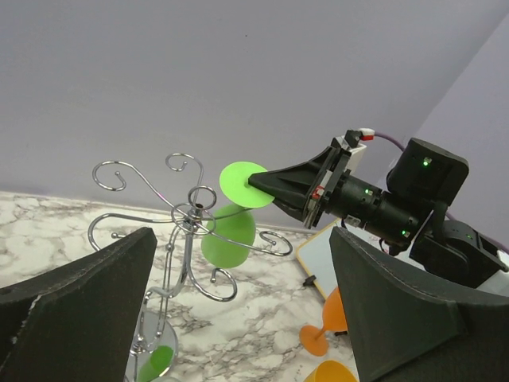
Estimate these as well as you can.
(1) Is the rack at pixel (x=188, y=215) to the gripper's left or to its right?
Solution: left
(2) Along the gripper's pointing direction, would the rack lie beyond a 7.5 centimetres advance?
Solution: yes
